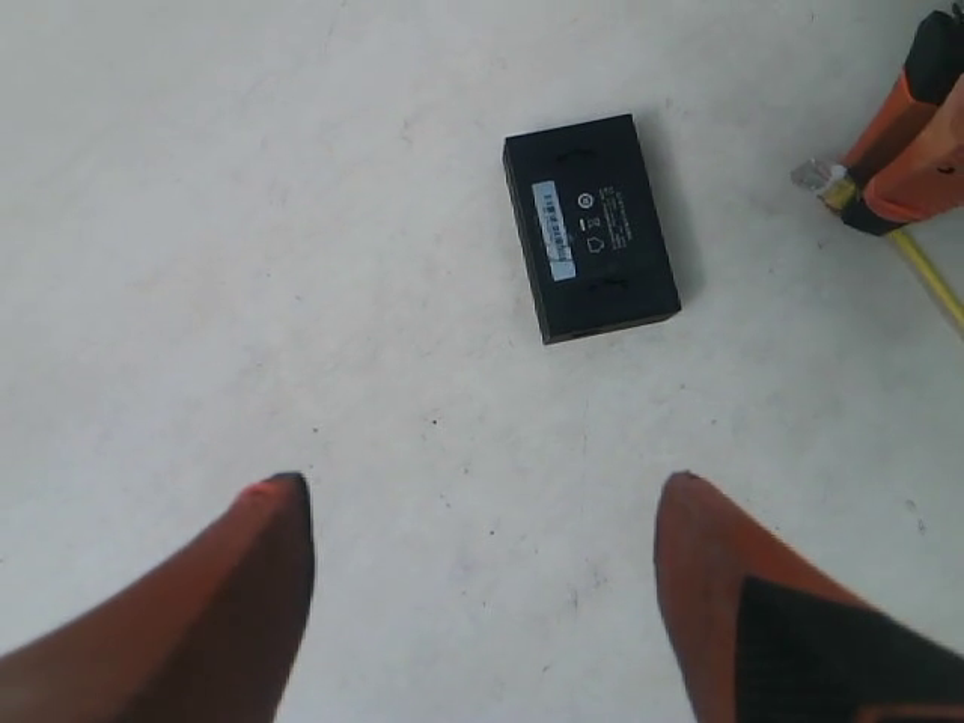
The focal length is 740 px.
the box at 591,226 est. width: 0.054 m
